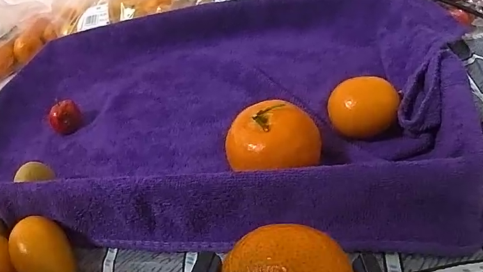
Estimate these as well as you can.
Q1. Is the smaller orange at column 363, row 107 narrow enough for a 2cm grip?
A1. no

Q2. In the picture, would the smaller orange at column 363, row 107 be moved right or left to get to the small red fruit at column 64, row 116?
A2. left

